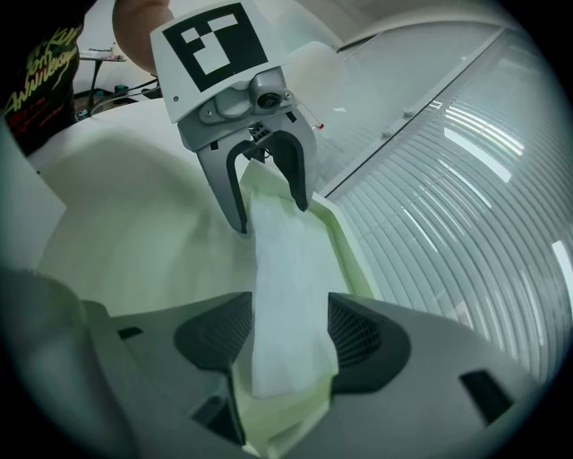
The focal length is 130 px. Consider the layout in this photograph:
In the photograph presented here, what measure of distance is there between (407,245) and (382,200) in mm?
110

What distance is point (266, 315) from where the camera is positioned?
0.123 metres

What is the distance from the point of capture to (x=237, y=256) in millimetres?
148

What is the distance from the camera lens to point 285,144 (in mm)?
127

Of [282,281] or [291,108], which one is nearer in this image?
[291,108]

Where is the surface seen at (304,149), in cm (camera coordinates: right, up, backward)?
(1.9, 7.9, -12.5)

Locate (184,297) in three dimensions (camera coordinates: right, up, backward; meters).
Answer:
(-0.088, -0.060, -0.095)

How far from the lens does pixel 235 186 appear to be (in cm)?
11.8

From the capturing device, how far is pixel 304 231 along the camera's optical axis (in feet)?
0.768

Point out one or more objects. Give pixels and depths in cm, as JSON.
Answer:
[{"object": "sheet", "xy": [287, 278], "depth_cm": 16.4}]

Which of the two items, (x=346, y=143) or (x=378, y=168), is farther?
(x=346, y=143)

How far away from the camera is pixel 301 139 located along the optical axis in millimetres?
119

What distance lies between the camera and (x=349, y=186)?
1.073 ft

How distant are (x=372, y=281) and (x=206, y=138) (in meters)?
0.285

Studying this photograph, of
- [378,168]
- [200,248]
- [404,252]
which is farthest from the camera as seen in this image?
[378,168]

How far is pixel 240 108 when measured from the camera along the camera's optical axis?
0.256 feet

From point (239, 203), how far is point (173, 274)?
93 millimetres

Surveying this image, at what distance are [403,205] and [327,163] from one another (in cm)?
28.7
